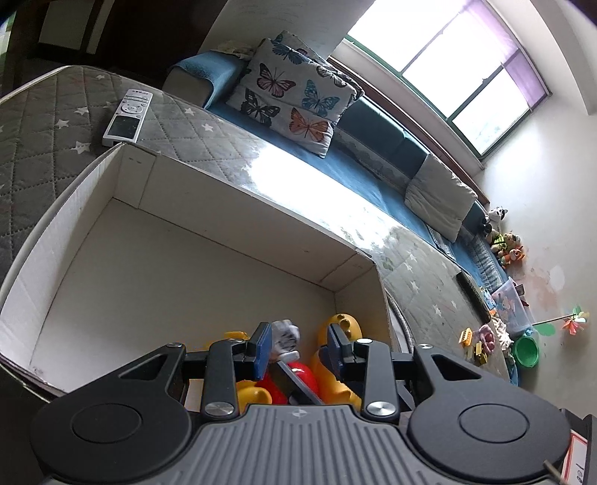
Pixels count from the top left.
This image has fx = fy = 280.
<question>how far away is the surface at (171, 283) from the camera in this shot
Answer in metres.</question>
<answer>From the viewpoint of this photo, the surface at (171, 283) is 0.22 meters away.</answer>
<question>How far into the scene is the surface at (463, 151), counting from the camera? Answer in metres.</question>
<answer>The surface at (463, 151) appears at a camera distance of 2.36 meters.</answer>
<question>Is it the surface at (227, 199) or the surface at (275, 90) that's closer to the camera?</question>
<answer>Looking at the surface at (227, 199) and the surface at (275, 90), what sits nearer the lens is the surface at (227, 199).</answer>
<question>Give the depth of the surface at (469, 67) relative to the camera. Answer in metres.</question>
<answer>In this image, the depth of the surface at (469, 67) is roughly 1.83 meters.</answer>
